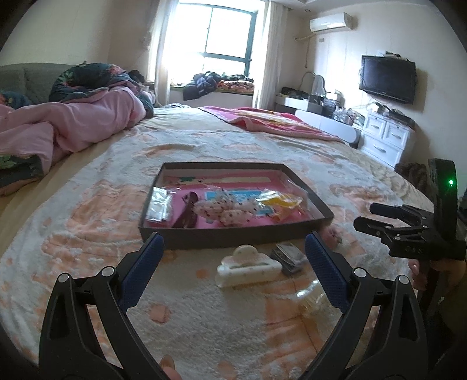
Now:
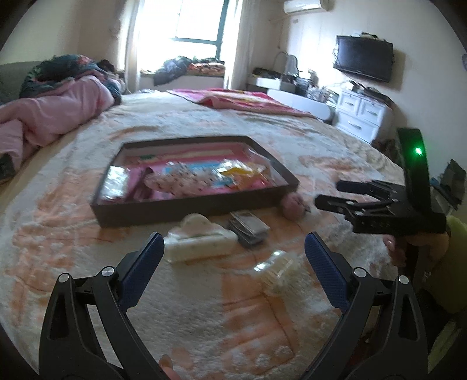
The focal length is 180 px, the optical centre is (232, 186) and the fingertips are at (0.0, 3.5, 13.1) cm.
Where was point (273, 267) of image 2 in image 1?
[312, 293]
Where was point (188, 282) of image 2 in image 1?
[237, 305]
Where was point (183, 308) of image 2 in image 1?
[232, 328]
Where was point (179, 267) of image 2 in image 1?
[228, 291]
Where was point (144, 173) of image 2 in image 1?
[189, 198]
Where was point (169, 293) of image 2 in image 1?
[219, 314]
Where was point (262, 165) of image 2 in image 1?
[300, 196]
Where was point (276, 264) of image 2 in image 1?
[315, 291]
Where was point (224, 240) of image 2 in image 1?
[271, 269]
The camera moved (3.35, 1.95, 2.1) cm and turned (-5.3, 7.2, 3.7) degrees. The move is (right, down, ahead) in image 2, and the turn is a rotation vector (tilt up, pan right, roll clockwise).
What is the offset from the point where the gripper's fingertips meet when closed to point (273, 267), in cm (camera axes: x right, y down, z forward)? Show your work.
Match in image 1: (312, 293)
Lens distortion: too large to triangulate
Depth ≈ 15.0 cm
Right of the camera ≈ 3.7 cm
Down from the camera ≈ 7.4 cm
Offset = (right, down, depth) − fingertips = (3.7, 7.4, 15.0) − (0.0, 3.5, 13.1) = (3.7, 3.9, 1.9) cm
Between the fingers? no
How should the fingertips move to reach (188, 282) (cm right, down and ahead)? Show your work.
Match in image 1: (237, 305)
Lens distortion: too large to triangulate
Depth ≈ 15.3 cm
Right of the camera ≈ -4.3 cm
Down from the camera ≈ 9.4 cm
Offset = (right, down, depth) − fingertips = (-4.3, 9.4, 15.3) − (0.0, 3.5, 13.1) = (-4.3, 5.9, 2.2) cm
Between the fingers? no
